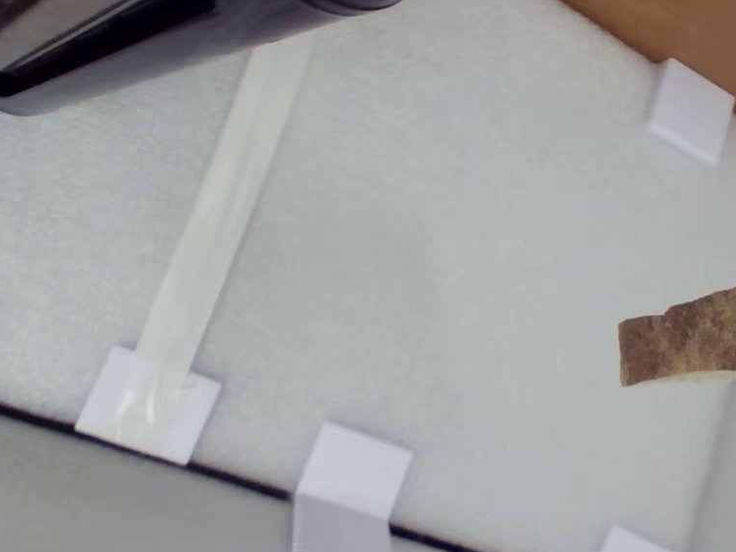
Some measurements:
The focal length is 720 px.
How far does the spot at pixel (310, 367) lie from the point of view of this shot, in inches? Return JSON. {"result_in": 19.7}
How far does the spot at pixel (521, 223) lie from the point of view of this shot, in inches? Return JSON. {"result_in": 21.9}
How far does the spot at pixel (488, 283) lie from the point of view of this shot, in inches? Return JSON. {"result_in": 21.4}
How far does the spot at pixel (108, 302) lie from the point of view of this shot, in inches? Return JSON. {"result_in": 17.9}
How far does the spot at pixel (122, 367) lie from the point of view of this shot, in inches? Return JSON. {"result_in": 18.0}
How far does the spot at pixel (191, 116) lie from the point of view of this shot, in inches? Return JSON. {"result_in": 18.5}
